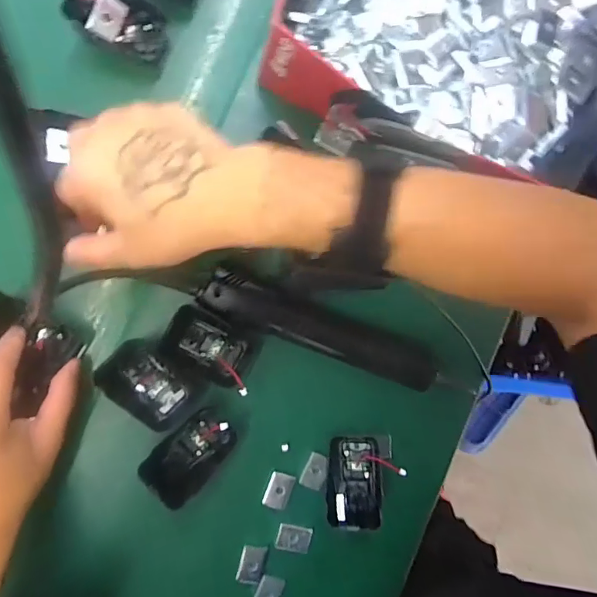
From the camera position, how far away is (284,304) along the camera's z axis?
0.36 metres

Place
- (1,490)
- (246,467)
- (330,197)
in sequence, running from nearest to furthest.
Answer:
1. (330,197)
2. (1,490)
3. (246,467)

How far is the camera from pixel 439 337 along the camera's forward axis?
0.38 metres

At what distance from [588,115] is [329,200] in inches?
9.73

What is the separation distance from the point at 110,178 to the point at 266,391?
0.677 ft

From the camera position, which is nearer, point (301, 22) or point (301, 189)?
point (301, 189)

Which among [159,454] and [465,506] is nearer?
[159,454]

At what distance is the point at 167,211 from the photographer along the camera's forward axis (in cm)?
25.2

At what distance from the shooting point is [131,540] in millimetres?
383

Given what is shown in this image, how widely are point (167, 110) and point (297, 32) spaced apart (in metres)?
0.13

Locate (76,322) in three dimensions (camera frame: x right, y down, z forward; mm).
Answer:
(-172, 18, 367)

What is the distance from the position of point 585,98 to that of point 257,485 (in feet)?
1.32

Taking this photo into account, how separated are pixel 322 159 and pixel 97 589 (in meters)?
0.36

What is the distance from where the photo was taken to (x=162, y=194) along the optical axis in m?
0.25

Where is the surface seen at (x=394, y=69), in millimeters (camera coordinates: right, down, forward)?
(71, -169, 347)

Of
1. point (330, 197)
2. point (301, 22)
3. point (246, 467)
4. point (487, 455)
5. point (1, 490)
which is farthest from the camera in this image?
point (487, 455)

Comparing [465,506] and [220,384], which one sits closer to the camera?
[220,384]

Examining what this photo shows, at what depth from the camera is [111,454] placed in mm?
398

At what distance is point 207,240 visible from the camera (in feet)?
0.84

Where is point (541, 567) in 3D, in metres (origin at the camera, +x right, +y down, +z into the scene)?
(0.555, 0.614, 1.078)

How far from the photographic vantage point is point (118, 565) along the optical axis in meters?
0.37

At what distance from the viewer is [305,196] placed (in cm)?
24.8

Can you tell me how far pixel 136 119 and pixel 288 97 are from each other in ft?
0.51
